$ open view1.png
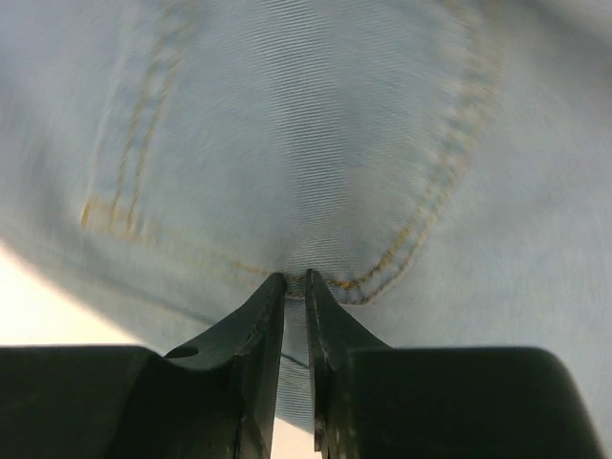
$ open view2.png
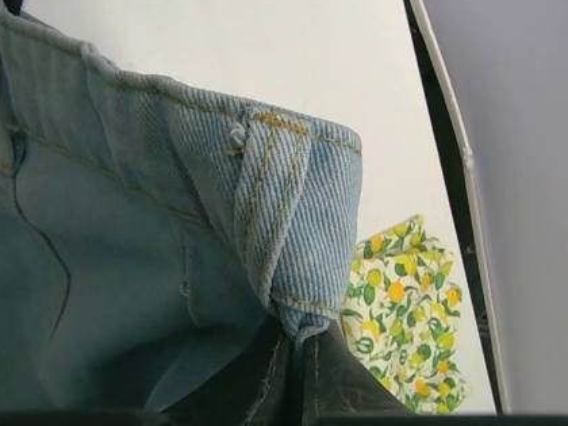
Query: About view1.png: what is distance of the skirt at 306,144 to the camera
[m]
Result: ~0.145 meters
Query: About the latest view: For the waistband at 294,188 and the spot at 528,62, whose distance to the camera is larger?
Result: the spot at 528,62
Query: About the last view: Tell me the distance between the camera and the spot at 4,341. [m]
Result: ~0.291 meters
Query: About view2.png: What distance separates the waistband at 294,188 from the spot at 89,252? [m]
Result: ~0.108 meters
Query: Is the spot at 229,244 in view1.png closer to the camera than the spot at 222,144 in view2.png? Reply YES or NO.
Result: NO
